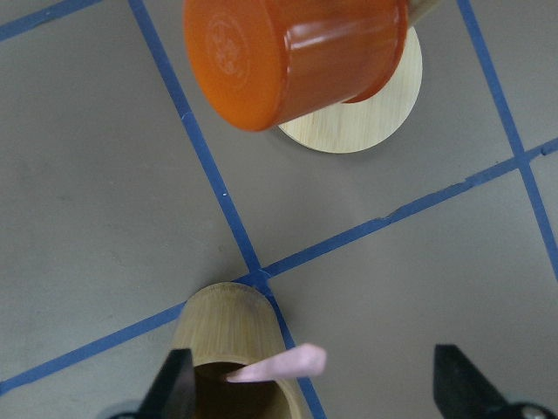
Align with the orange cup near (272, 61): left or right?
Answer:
left
